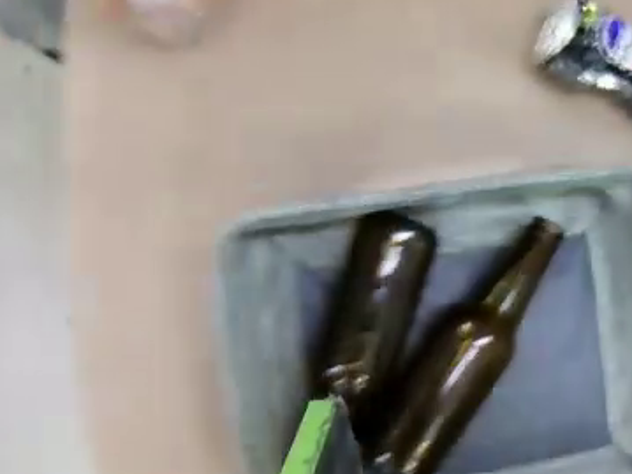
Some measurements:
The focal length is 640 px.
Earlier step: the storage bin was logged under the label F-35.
The spot at pixel (227, 383) or the spot at pixel (502, 226), farther from camera? The spot at pixel (502, 226).
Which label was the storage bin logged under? F-35
In this picture, how far from the camera is the spot at pixel (80, 164) (cm)? 46.3 cm.
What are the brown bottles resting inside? A grey fabric bin
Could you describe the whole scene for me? A grey fabric bin holding dark brown glass bottles sits on a light tan surface. A shiny, crumpled-looking silver and dark object lies at the upper right, and a green-tipped gripper reaches in from the bottom. The picture is somewhat blurry.
Identify the one closer to the camera: the spot at pixel (11, 154) or the point near (622, 59). The point near (622, 59).
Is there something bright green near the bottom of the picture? Yes, there is a bright green piece at the bottom.
